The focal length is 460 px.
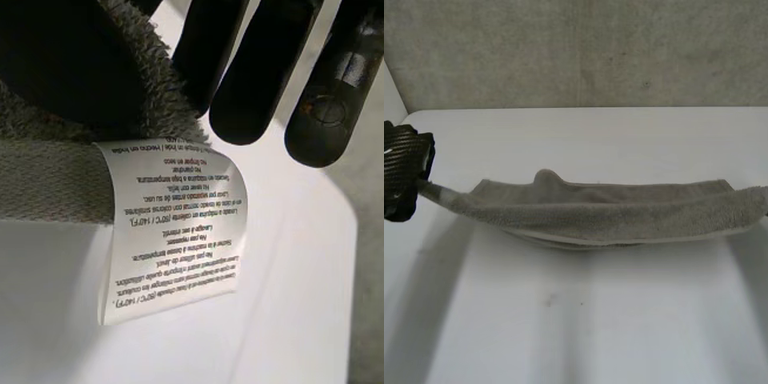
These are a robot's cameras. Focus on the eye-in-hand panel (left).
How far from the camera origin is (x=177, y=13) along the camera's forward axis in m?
0.694

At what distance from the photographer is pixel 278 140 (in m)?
0.687

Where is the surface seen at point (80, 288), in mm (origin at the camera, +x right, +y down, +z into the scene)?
(-73, 63, 307)

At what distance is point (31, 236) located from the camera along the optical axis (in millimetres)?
301

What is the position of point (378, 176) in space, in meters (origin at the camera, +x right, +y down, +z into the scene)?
(0.287, -0.024, 0.726)

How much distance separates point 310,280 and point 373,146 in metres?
0.282

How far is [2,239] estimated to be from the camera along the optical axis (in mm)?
287

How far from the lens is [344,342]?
51.9cm

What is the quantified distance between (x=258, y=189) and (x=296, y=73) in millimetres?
236

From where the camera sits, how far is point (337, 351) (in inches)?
19.62

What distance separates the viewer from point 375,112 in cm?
68.2

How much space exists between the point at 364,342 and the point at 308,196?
1.289 ft

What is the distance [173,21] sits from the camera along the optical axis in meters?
0.665

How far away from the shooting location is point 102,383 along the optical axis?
283 millimetres

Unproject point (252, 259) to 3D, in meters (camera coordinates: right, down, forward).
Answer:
(0.058, 0.066, 0.462)
